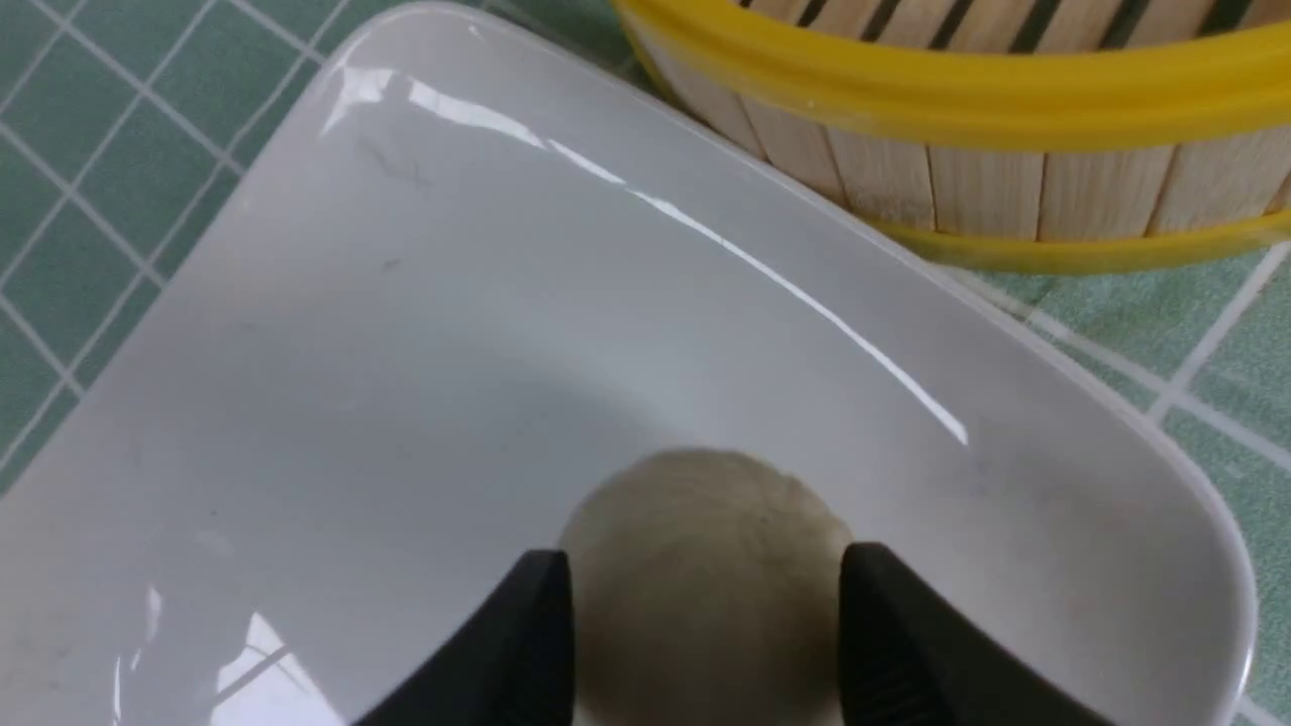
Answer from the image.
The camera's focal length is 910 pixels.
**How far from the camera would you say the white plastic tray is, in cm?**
22.2 cm

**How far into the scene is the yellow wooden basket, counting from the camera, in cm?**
13.1 cm

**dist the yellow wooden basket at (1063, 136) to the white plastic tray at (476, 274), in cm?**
13.8 cm

